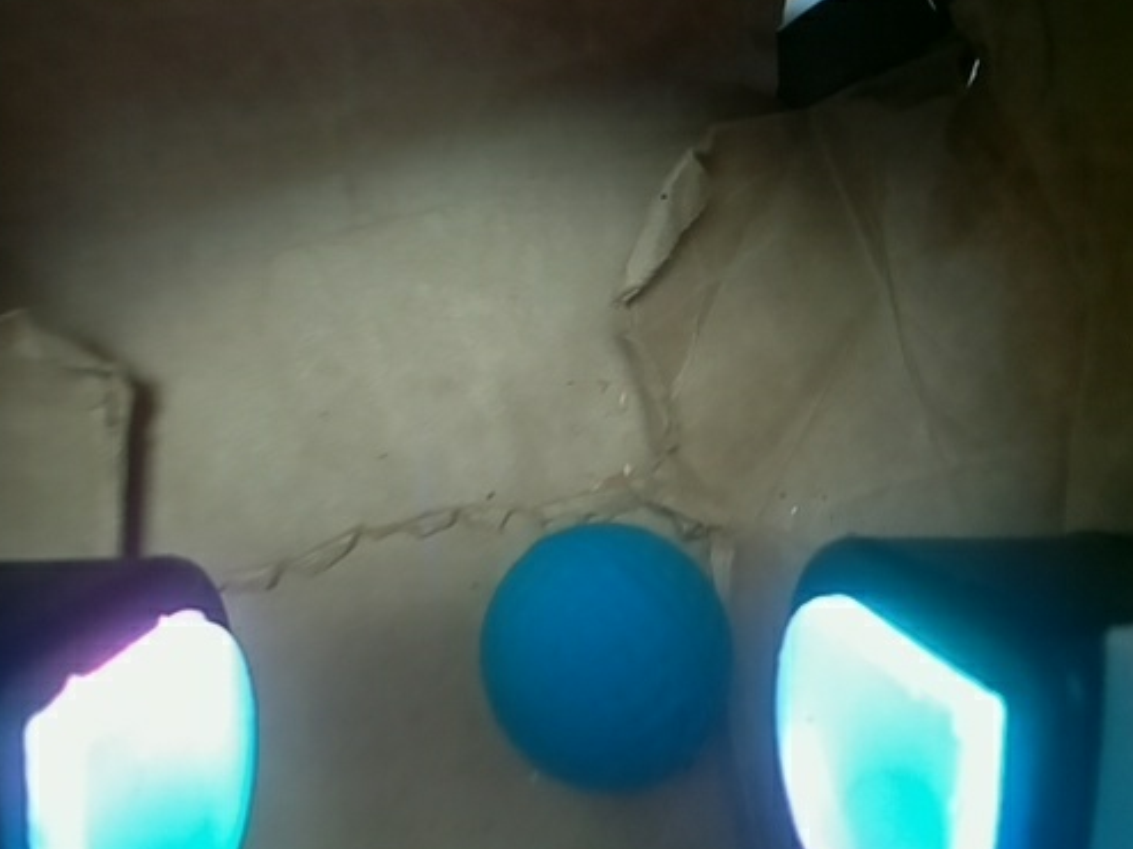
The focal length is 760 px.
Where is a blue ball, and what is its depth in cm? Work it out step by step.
Pixel: (604, 636)
Edges: (606, 526), (606, 788)
Size in pixels = 788 - 526 = 262 px
Real size ≈ 4.0 cm
Depth = focal length × real size / size in pixels = 760 × 4.0 / 262 = 11.6 cm
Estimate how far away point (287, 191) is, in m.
0.149
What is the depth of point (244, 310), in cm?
15.0
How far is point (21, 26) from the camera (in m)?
0.112
